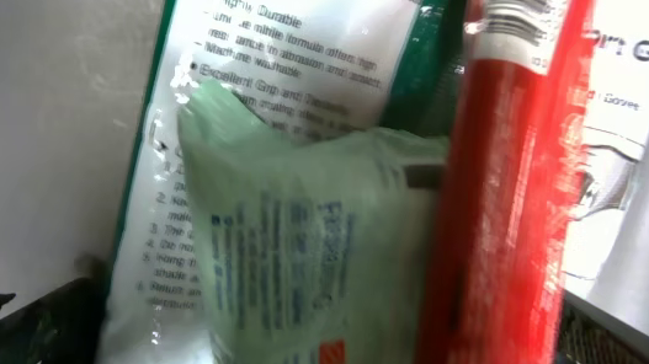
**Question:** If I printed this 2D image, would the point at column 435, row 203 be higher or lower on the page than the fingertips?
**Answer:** higher

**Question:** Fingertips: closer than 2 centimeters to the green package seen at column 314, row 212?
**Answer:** no

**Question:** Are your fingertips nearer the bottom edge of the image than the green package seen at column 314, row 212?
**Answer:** yes

